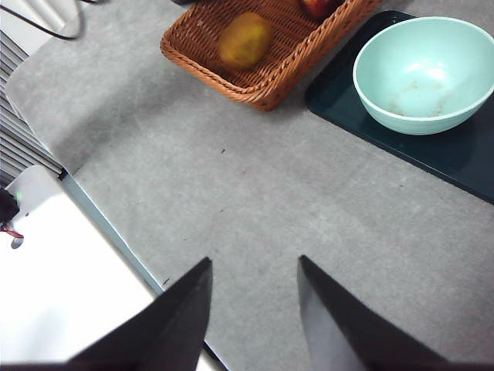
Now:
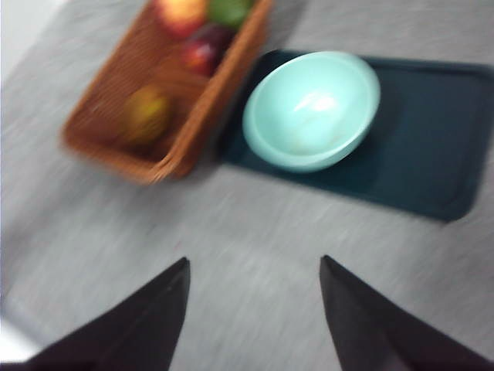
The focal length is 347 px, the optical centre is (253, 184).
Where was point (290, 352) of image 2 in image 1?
hidden
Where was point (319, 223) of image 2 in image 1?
[394, 190]
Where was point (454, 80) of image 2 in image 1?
out of view
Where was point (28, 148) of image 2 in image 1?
[124, 47]
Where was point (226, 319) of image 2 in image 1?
[275, 250]
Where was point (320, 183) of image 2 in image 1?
[405, 154]
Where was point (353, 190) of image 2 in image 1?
[442, 167]
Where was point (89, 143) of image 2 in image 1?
[187, 54]
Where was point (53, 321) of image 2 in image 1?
[114, 206]
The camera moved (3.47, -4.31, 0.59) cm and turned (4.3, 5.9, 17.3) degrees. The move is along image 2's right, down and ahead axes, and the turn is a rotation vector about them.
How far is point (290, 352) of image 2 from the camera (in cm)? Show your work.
Same point in image 1: hidden, so can't triangulate
Estimated depth ≈ 30.1 cm
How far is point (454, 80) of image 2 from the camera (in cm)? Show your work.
Same point in image 1: out of view, so can't triangulate
Estimated depth ≈ 34.6 cm
